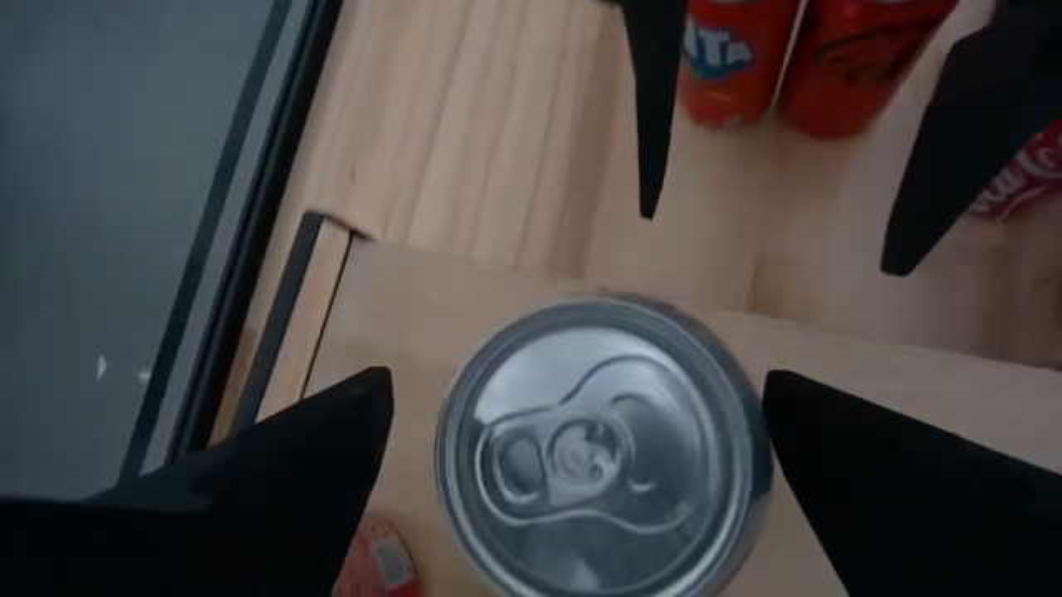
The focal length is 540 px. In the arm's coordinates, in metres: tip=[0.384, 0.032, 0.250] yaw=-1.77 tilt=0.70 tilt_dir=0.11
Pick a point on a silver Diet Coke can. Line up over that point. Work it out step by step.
Silver Diet Coke can: pixel (601, 448)
Where the gripper would land: (584, 396)
Error right in the picture ~ 0.005 m
Error up in the picture ~ -0.011 m
Picture right, in the arm's axes = (cos(yaw), sin(yaw)) = (cos(-1.77), sin(-1.77)) = (-0.198, -0.980)
Picture up, in the arm's axes = (-sin(yaw), cos(yaw)) = (0.980, -0.198)
Move = error right * picture right + error up * picture up = 0.005 * (-0.198, -0.980) + (-0.011) * (0.980, -0.198) = (-0.012, -0.003) m
New position = tip + move = (0.384, 0.032) + (-0.012, -0.003) = (0.372, 0.029) m
Length of the move = sqrt((-0.012)**2 + (-0.003)**2) = 0.012 m
Already lined up (within 0.02 m)? 0.012 < 0.02, so yes
